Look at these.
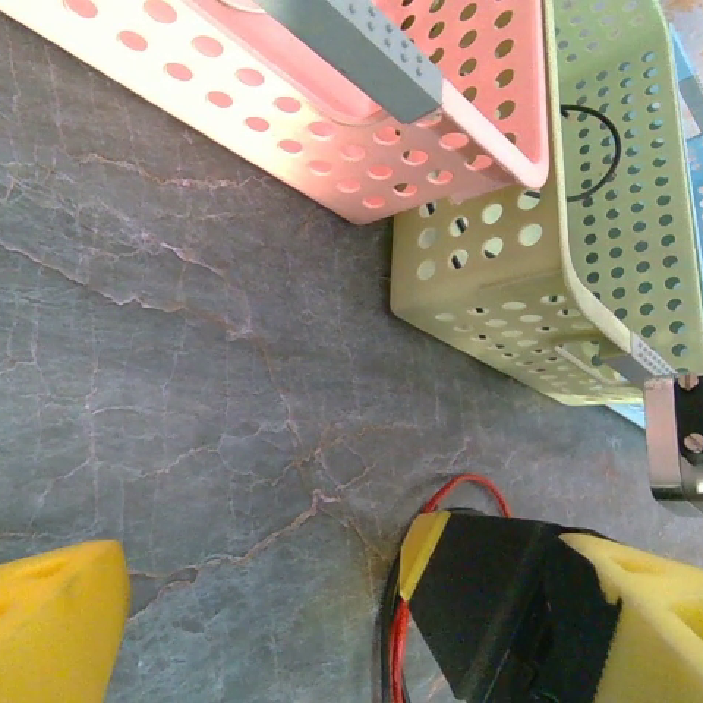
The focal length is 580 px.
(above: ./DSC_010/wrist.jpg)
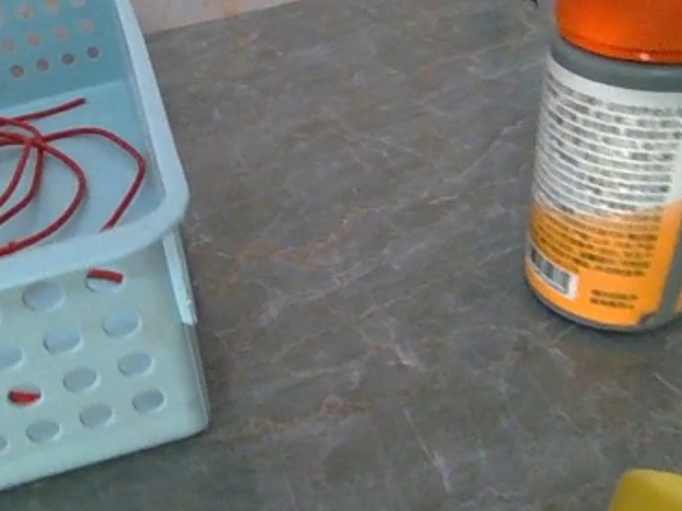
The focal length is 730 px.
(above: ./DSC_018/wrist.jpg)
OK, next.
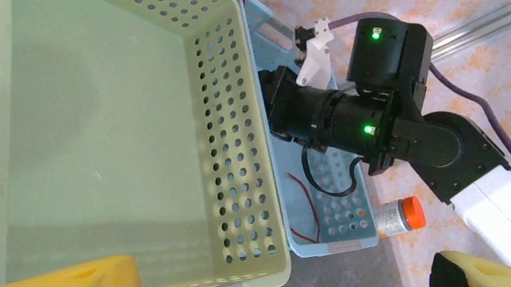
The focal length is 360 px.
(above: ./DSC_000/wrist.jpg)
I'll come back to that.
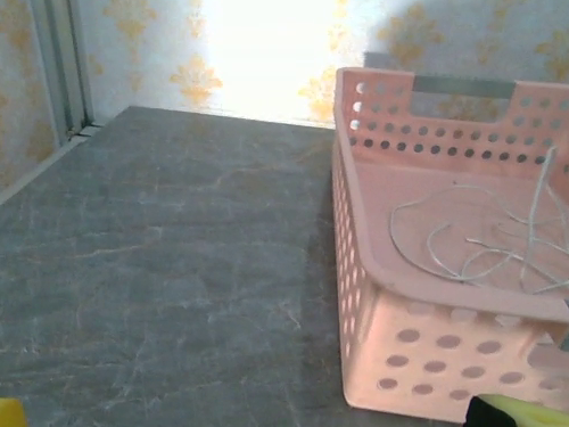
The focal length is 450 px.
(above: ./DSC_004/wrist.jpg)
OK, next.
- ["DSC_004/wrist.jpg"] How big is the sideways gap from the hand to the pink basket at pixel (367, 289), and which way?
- 46 millimeters right
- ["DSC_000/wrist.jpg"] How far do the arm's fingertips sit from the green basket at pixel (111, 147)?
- About 242 millimeters
